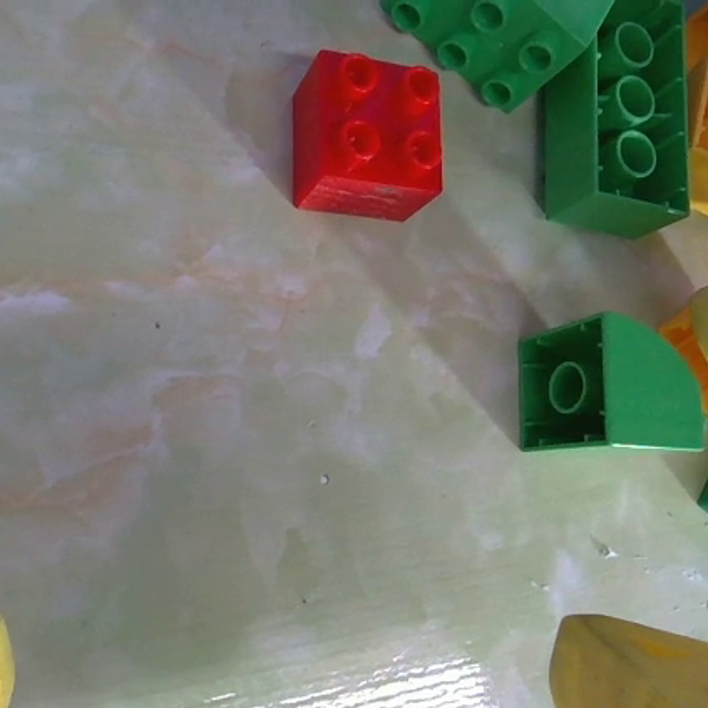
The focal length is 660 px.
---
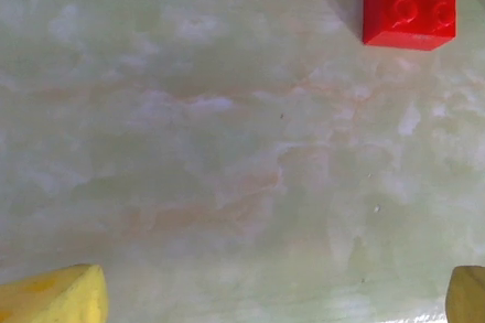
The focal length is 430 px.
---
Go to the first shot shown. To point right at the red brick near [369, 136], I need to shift 19 mm to the right and 52 mm up.
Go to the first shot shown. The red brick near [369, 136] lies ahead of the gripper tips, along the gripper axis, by 91 mm.
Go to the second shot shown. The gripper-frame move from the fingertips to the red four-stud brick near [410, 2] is 49 mm to the right, 33 mm up and 97 mm forward.
